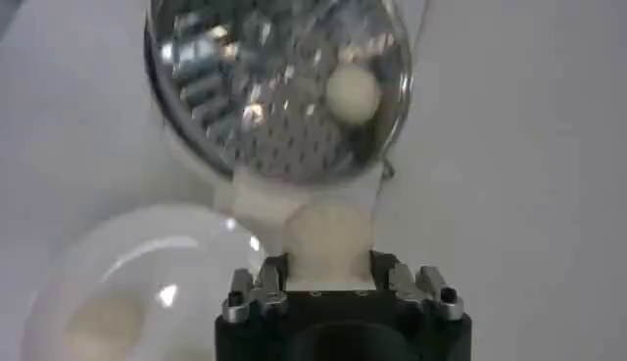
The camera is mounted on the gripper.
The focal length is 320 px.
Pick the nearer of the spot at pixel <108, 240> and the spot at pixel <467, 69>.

spot at pixel <108, 240>

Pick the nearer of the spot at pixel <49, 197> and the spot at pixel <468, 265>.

spot at pixel <49, 197>

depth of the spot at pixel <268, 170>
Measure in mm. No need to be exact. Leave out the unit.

370

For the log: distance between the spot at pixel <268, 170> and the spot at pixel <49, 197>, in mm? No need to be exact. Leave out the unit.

274

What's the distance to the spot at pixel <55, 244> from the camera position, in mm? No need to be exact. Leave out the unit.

385

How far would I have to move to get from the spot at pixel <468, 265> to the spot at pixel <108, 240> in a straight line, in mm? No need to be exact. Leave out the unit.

598

